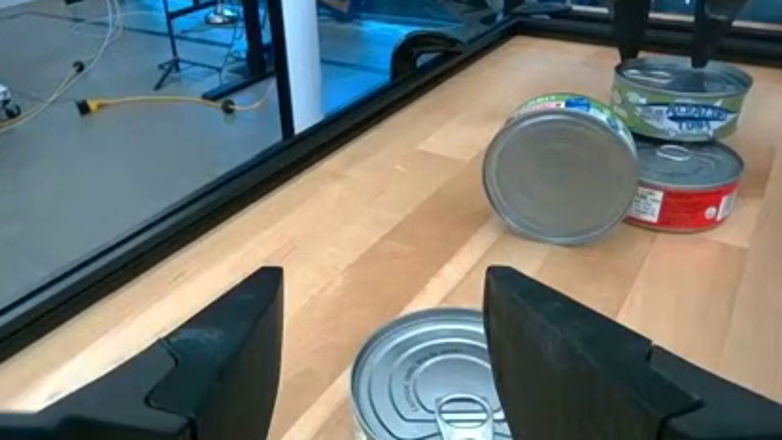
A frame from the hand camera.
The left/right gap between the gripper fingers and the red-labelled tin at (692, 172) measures 0.21 metres to the right.
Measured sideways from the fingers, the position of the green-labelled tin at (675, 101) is 0.21 metres to the right.
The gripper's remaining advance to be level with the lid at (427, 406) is 0.09 metres.
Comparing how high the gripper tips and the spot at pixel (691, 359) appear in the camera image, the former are higher.
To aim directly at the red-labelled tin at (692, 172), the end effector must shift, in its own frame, down.
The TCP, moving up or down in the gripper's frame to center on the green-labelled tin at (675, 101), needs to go 0.03 metres down.
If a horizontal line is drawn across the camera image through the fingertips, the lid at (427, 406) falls below it.
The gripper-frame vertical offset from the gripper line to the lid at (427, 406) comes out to 0.10 metres down.
